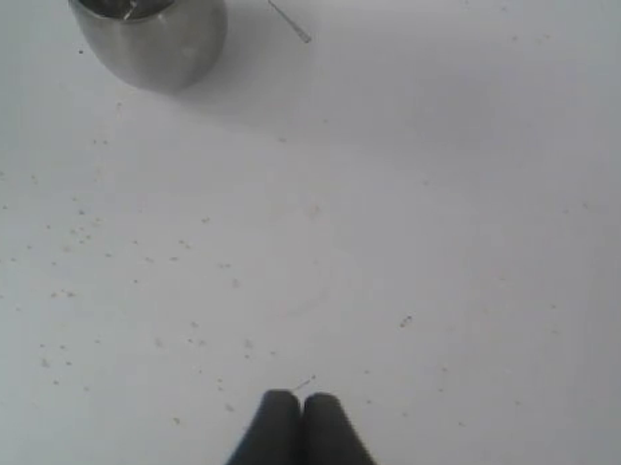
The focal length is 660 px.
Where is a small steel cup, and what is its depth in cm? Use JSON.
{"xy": [157, 46], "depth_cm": 34.2}
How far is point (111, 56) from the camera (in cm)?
35.3
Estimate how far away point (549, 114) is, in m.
0.39
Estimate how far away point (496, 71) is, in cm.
39.6
